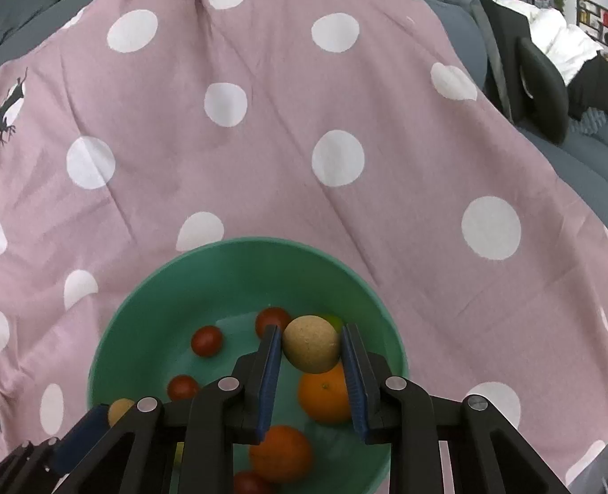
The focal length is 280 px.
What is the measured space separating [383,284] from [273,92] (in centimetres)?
26.9

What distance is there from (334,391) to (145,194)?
1.015 ft

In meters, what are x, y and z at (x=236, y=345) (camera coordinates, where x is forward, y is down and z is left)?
(0.217, 0.082, 0.058)

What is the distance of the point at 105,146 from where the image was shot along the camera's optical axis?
24.6cm

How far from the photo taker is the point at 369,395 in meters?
0.07

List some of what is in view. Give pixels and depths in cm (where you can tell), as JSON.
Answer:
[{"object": "bowl", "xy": [133, 303], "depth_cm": 17.3}, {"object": "grey sofa", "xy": [601, 156]}, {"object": "black cushion", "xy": [540, 93]}]

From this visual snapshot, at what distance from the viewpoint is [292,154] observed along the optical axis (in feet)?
1.06

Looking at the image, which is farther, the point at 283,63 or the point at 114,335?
the point at 283,63

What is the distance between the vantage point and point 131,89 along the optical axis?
0.24 meters

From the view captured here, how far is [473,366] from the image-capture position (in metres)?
0.19

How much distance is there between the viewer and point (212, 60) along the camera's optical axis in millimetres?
294

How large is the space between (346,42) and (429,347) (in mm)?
362

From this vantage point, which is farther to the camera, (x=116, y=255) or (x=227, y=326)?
(x=116, y=255)

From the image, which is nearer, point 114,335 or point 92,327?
point 114,335

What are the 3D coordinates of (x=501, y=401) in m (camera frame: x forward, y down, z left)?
(0.162, 0.131, -0.170)

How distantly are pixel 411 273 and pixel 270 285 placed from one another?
0.14 meters

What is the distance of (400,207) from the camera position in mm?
276

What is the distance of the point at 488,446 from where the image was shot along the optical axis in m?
0.04
